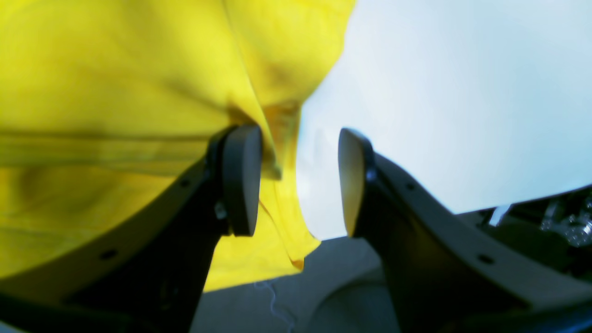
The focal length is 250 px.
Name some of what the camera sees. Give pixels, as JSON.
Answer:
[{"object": "shirt", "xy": [115, 92]}]

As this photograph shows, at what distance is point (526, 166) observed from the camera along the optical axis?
0.228 metres

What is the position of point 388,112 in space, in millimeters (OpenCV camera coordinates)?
(65, -38, 179)

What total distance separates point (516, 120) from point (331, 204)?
0.545 ft

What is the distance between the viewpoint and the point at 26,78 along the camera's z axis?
115 mm

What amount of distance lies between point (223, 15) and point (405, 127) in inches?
5.48

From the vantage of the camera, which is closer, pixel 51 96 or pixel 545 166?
pixel 51 96

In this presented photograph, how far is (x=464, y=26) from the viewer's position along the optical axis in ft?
0.537

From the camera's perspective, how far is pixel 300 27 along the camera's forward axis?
0.136 m

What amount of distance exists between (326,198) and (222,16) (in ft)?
0.442

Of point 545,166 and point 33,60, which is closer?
point 33,60

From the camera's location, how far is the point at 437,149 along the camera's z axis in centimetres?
20.0

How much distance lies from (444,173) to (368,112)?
9.2 cm

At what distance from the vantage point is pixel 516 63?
0.602ft

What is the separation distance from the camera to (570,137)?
8.83 inches

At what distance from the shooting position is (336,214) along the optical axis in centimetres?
20.4

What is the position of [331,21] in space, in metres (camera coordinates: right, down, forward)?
(0.020, -0.082, 0.143)
